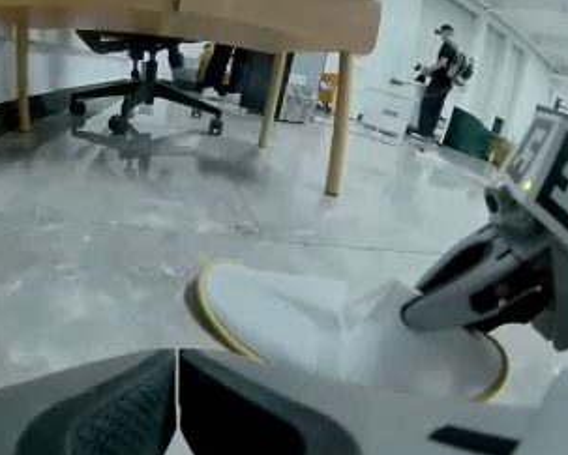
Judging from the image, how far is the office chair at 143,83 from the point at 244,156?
55.1cm

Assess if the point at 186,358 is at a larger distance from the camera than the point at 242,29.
no

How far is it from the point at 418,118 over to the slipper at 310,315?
497.4cm

